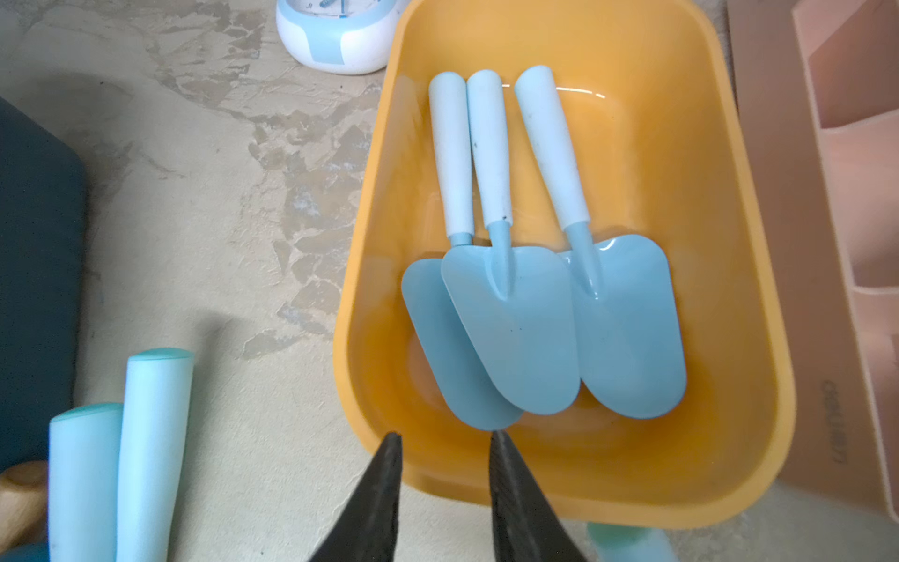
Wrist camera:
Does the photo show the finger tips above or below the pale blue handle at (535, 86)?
Below.
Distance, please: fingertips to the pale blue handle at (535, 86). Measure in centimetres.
20.0 centimetres.
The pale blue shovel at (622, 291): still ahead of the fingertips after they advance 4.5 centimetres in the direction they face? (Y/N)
Y.
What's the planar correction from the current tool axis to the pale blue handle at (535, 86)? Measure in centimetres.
Right 5.5 centimetres, up 10.0 centimetres.
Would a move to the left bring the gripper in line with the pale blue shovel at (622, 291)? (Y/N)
N.
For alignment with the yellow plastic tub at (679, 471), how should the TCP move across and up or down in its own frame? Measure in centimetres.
Right 8.9 centimetres, down 2.8 centimetres.
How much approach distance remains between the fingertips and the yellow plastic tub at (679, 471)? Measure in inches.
0.6 inches.
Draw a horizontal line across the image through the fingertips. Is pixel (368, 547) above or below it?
Below.
